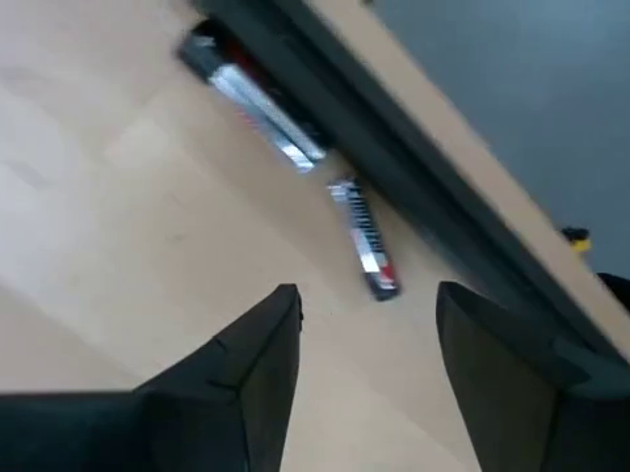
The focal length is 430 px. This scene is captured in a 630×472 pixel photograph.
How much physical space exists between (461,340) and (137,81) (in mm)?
111

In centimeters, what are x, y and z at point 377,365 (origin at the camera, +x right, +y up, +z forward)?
(2.3, -4.7, 15.5)

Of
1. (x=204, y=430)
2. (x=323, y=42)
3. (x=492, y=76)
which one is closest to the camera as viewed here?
(x=204, y=430)

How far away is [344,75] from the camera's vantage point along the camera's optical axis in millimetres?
118

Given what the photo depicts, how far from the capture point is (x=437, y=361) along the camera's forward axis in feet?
0.520

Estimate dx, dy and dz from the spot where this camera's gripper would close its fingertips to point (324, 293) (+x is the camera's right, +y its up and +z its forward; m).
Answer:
(-0.011, -0.002, 0.037)

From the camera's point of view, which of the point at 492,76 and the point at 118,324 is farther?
the point at 492,76

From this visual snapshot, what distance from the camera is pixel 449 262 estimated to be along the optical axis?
150 mm

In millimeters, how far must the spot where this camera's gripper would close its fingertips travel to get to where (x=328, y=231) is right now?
39

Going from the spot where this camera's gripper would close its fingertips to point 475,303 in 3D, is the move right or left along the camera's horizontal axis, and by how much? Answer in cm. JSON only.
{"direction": "right", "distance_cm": 2.1}

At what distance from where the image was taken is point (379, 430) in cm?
16.1

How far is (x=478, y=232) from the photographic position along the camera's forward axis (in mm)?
136

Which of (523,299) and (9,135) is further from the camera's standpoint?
(523,299)

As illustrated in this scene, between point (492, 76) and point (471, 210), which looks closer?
point (471, 210)

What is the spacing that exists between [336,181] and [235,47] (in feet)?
0.160

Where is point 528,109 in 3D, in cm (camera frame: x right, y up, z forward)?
(23.7, 14.1, 46.2)

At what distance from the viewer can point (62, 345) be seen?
137 mm

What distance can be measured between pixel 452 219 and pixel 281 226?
0.054 meters

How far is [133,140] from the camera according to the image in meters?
0.127

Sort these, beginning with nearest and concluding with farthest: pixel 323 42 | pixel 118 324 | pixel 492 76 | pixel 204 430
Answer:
pixel 204 430 < pixel 323 42 < pixel 118 324 < pixel 492 76

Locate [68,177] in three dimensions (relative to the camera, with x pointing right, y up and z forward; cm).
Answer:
(-7.2, 1.7, 12.7)

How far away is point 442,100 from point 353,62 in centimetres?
3.1

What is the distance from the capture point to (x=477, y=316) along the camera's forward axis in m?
0.084

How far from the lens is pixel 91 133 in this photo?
12.5 centimetres

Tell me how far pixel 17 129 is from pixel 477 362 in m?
0.134

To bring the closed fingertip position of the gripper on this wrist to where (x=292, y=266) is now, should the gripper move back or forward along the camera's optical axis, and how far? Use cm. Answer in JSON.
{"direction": "forward", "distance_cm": 3.3}

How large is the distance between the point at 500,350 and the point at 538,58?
0.481 m
